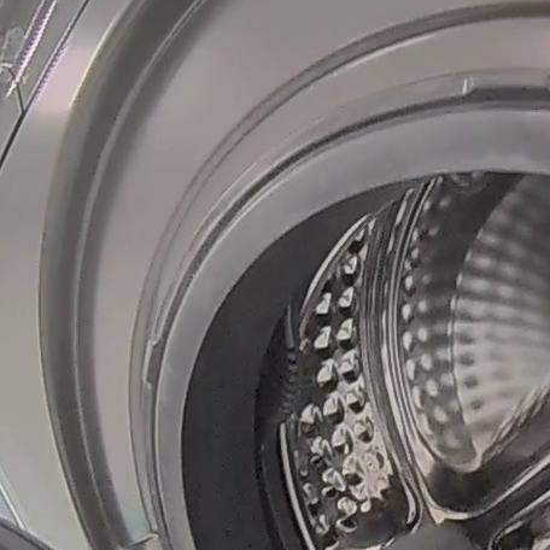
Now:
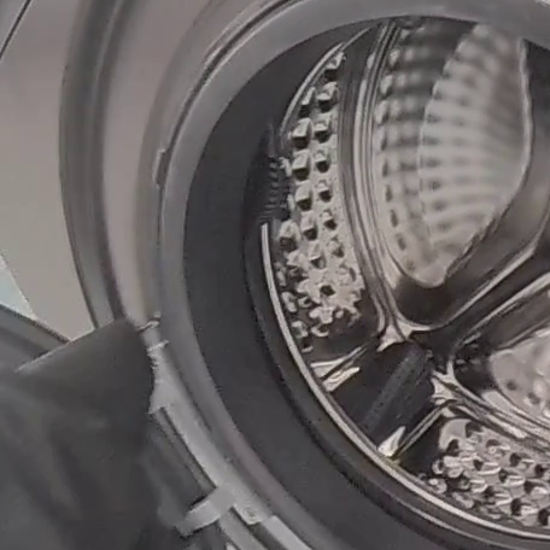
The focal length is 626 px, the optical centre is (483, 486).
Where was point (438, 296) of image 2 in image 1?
[475, 482]
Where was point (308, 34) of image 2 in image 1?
[340, 194]
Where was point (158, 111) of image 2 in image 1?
[152, 292]
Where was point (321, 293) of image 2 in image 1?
[347, 481]
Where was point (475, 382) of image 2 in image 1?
out of view
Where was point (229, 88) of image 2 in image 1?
[235, 267]
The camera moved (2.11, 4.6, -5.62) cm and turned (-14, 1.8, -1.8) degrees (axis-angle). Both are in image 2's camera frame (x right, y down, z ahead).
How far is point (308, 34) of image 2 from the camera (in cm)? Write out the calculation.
Same point in image 1: (340, 194)
Lens distortion: too large to triangulate
Depth by eye ≈ 18.7 cm
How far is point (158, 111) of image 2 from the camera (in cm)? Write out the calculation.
Same point in image 1: (152, 292)
Lens distortion: too large to triangulate
Depth by eye ≈ 24.1 cm
